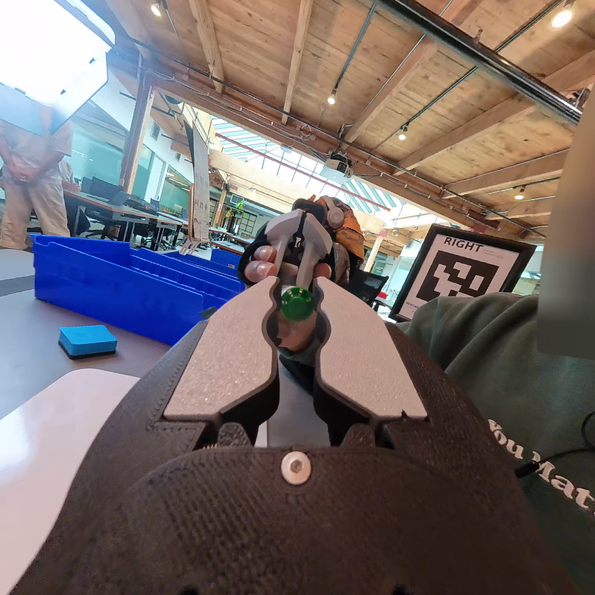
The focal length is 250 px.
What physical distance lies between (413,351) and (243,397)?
56 millimetres

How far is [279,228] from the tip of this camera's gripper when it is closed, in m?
0.077

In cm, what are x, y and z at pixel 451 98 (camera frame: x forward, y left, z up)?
(311.5, -191.6, 248.5)

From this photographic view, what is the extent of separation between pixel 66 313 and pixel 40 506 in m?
0.325

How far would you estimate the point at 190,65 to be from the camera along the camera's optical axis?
14.047 ft

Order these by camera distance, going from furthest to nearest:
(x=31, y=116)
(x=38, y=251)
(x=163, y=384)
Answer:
(x=31, y=116)
(x=38, y=251)
(x=163, y=384)

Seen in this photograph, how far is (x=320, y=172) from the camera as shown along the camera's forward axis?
4850mm

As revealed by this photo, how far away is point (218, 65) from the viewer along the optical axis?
3.934 metres

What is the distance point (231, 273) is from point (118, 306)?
21.63 inches

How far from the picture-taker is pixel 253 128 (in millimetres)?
4708

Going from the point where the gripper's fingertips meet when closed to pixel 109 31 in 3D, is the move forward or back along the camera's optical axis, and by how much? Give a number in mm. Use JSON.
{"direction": "forward", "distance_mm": 291}

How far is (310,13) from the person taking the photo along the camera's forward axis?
2.684 metres

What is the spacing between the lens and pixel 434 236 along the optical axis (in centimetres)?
73.6

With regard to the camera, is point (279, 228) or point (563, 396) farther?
point (563, 396)

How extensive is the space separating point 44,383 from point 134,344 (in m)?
0.123

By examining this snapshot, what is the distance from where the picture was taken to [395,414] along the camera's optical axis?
6.4 cm

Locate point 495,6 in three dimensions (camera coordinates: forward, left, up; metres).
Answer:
(2.033, -1.609, 2.374)

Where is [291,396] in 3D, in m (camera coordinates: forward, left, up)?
(0.393, 0.010, -0.155)

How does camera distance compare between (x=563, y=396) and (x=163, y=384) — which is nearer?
(x=163, y=384)

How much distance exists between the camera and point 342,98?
12.358 ft

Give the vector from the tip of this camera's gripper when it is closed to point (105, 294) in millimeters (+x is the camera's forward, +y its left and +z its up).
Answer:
(251, 303, -4)

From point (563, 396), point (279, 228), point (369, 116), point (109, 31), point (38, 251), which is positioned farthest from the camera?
point (369, 116)

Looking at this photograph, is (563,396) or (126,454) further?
(563,396)

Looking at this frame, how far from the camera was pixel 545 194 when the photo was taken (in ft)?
13.812

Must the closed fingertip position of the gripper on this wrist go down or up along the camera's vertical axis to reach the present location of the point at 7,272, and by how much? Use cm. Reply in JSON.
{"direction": "up", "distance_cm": 3.7}

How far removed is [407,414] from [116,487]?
6.6cm

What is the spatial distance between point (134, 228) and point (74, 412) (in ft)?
14.521
